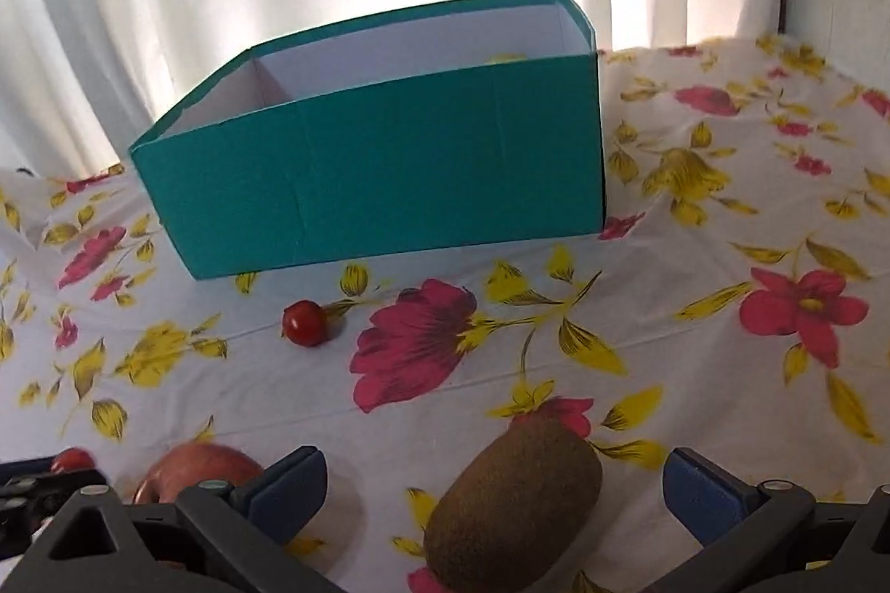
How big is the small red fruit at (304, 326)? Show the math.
True span ~ 2.4 cm
Endpoints: (304, 300), (304, 346)
Span in pixels = 346 - 300 = 46 px
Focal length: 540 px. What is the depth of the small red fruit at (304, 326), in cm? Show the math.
Distance from the camera = focal length * true span / span in pixels = 540 * 2.4 / 46 = 28.2 cm
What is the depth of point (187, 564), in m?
0.076
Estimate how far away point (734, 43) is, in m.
0.539
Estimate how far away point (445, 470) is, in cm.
21.6
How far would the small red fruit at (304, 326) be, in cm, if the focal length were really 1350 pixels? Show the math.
Distance from the camera = focal length * true span / span in pixels = 1350 * 2.4 / 46 = 70.4 cm
